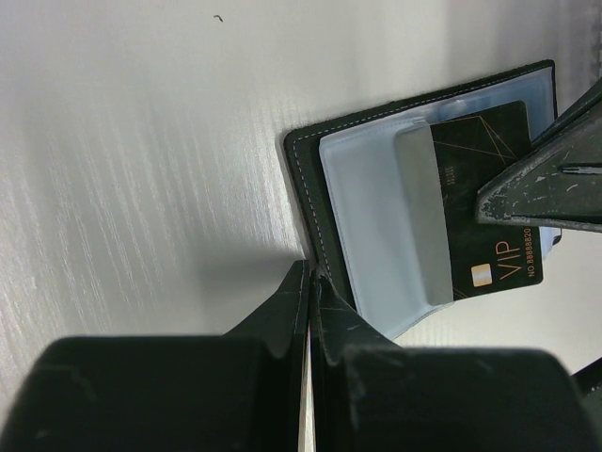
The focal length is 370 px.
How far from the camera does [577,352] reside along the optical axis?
25.8 centimetres

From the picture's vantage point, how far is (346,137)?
0.145 meters

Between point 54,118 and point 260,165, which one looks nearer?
point 54,118

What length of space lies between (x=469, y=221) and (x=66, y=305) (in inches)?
6.26

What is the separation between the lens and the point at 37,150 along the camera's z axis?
0.350ft

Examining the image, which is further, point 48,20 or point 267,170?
point 267,170

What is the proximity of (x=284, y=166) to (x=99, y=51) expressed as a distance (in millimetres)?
69

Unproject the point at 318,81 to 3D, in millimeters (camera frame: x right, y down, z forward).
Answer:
(5, -55, 140)

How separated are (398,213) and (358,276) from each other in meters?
0.033

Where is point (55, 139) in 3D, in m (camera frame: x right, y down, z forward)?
(-0.075, -0.026, 0.108)

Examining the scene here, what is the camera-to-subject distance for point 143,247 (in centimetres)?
12.4

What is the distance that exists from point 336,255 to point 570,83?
0.559 feet

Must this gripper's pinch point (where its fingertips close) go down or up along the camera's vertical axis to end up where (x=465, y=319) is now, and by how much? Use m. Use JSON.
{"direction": "down", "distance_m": 0.032}

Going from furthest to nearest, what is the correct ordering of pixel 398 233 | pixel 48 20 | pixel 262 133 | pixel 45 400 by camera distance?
pixel 398 233 → pixel 262 133 → pixel 48 20 → pixel 45 400

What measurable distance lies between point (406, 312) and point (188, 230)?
10.7cm

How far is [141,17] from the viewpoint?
11.2 centimetres

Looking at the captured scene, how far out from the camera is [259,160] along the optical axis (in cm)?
13.6

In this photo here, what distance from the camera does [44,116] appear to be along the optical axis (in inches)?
4.17

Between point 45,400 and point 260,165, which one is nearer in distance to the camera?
point 45,400

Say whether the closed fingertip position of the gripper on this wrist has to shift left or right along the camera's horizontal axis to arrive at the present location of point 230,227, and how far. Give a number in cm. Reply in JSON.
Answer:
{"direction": "left", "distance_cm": 2.9}

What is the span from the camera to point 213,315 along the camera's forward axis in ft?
0.454

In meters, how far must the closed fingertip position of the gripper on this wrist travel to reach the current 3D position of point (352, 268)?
0.020

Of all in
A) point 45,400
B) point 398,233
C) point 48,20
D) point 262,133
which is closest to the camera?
point 45,400

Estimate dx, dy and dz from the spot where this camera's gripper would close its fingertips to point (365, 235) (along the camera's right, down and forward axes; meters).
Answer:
(0.024, -0.015, 0.007)

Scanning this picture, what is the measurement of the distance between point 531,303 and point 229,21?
0.226 m

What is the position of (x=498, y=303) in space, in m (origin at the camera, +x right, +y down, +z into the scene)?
(0.111, 0.044, 0.210)

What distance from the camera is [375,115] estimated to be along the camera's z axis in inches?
5.94
